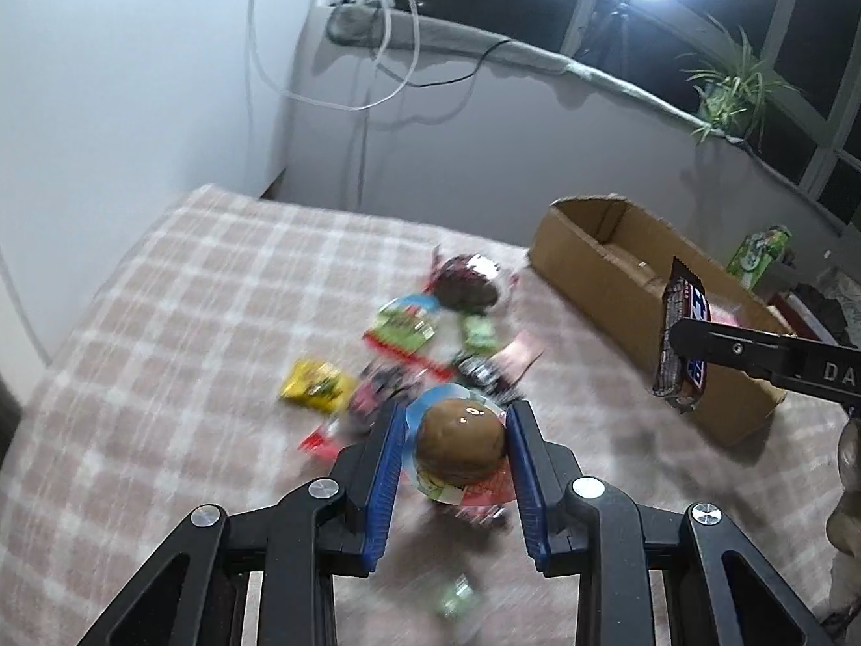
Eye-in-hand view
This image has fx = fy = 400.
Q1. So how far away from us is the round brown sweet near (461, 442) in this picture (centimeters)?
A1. about 10.6 centimeters

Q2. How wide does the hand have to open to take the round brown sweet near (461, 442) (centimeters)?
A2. about 2.5 centimeters

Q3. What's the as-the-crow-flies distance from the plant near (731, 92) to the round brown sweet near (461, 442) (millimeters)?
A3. about 892 millimeters

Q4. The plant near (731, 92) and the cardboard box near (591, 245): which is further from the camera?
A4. the plant

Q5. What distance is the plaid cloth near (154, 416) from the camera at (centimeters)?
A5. about 16.2 centimeters

